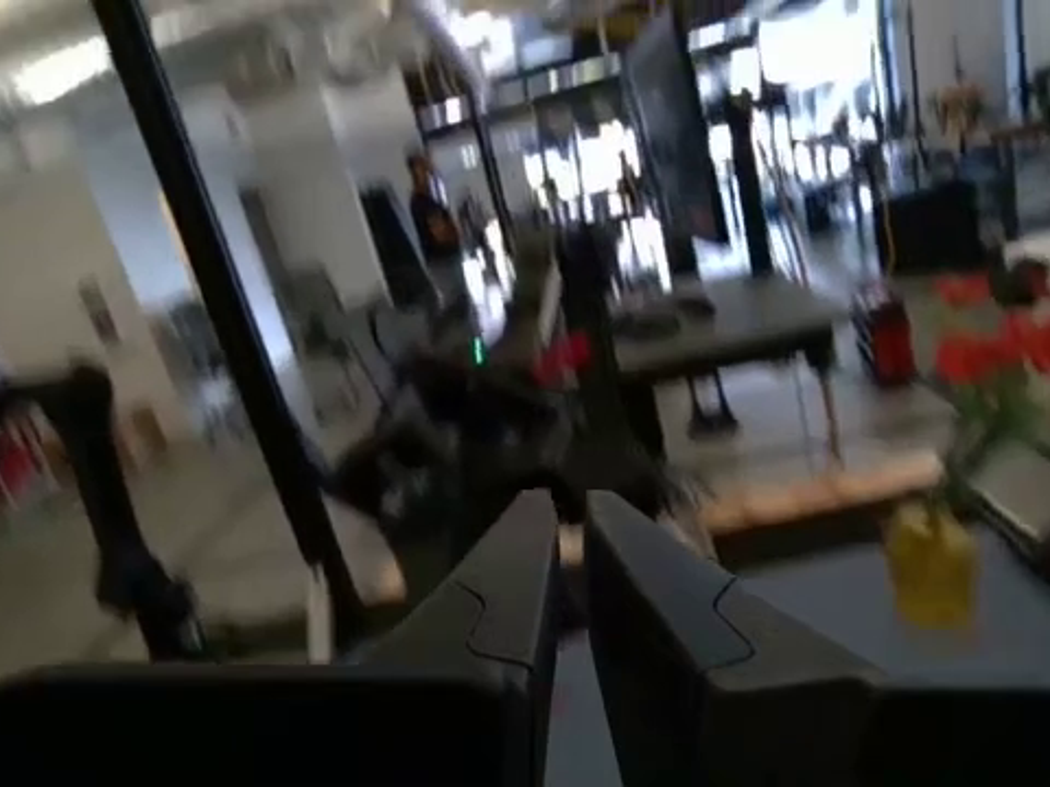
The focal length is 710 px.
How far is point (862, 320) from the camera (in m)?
3.34
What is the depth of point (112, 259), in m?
4.89
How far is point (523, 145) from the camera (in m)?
4.46
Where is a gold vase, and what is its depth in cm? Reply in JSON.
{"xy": [928, 545], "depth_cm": 63.0}
